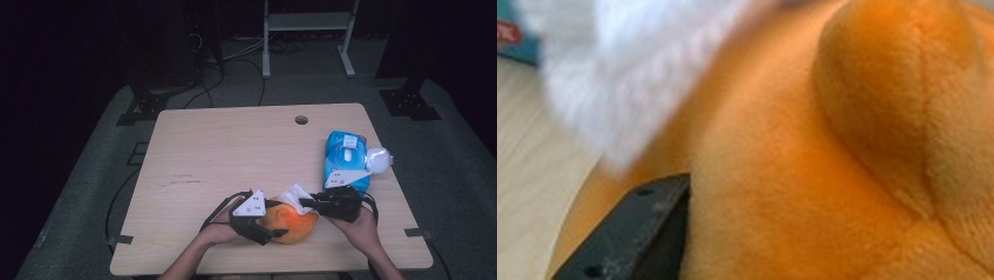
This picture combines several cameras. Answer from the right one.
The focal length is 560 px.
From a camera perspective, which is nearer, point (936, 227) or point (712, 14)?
point (936, 227)

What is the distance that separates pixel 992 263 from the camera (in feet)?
0.206

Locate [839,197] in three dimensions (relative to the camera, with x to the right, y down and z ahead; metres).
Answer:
(0.012, 0.007, 0.068)

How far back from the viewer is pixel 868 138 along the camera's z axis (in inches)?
2.65

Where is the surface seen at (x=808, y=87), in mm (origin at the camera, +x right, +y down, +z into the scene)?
(9, -7, 74)

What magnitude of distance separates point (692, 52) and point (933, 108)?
0.056 meters

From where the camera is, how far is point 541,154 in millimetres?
259

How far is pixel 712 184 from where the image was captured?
0.080 metres

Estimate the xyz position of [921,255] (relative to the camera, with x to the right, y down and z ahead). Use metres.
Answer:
(0.021, 0.014, 0.064)

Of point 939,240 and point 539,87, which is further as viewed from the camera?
point 539,87

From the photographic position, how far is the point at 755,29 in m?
0.101

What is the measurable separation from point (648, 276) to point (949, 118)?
0.137 feet

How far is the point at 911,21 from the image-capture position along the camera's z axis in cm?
6.4

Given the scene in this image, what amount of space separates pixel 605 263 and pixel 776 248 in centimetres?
2.0

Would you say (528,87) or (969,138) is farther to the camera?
(528,87)

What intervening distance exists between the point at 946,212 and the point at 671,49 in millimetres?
65

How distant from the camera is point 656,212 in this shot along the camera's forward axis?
0.078 meters

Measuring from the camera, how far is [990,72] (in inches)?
2.62

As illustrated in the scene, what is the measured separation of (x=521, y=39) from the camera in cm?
29.1

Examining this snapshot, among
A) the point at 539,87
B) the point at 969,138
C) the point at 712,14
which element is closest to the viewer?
the point at 969,138

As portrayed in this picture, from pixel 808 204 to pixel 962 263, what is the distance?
2.0cm

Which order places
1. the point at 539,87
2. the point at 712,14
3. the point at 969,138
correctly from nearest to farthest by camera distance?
the point at 969,138 < the point at 712,14 < the point at 539,87
